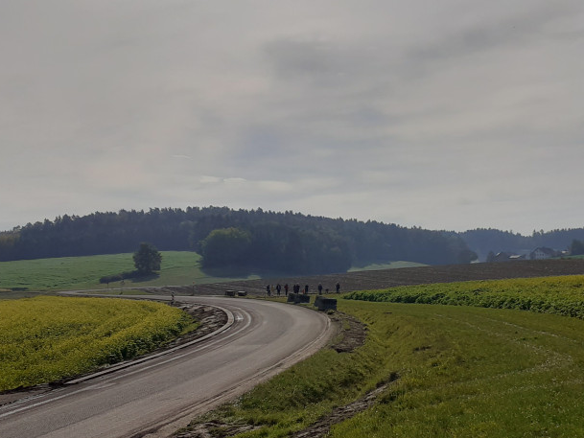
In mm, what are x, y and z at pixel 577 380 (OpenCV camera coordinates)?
(10555, 5968, 17793)

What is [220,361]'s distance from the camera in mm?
28995

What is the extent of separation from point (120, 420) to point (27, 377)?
925 centimetres

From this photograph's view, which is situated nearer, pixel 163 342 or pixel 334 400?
pixel 334 400

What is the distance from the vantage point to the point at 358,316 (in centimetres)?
5050

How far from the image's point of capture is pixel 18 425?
18.2m

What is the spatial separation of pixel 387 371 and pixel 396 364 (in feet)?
4.21

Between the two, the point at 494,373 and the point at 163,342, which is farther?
the point at 163,342

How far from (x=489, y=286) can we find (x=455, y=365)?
176 feet

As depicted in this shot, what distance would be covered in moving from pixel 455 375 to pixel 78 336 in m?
26.2

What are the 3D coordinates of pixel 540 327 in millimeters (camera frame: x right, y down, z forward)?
(17115, 7525, 33900)

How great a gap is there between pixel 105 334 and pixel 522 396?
30.4 metres

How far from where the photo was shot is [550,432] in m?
11.8

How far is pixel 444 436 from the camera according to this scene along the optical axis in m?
12.3

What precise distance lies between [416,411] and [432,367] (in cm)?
789

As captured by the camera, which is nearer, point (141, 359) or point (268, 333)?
point (141, 359)

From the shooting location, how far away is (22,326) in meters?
39.3

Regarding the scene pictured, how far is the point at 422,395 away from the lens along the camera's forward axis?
1729 cm

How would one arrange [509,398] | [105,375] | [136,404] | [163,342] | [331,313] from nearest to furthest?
[509,398]
[136,404]
[105,375]
[163,342]
[331,313]

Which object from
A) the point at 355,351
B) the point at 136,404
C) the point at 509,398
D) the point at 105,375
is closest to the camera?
the point at 509,398

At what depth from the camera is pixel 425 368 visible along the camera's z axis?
22.6 metres

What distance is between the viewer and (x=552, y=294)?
161 feet

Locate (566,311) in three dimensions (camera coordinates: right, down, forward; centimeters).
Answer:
(2313, 791, 4140)
